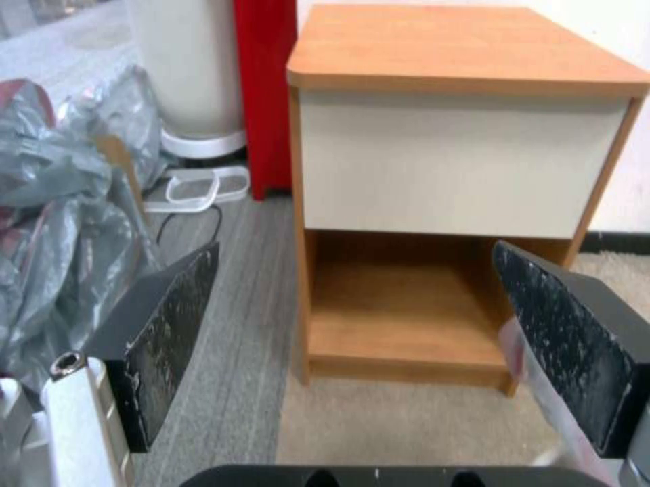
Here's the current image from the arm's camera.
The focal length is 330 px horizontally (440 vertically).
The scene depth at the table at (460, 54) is 0.378 meters.
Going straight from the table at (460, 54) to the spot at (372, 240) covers 0.430 meters.
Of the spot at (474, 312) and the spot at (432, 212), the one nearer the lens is the spot at (432, 212).
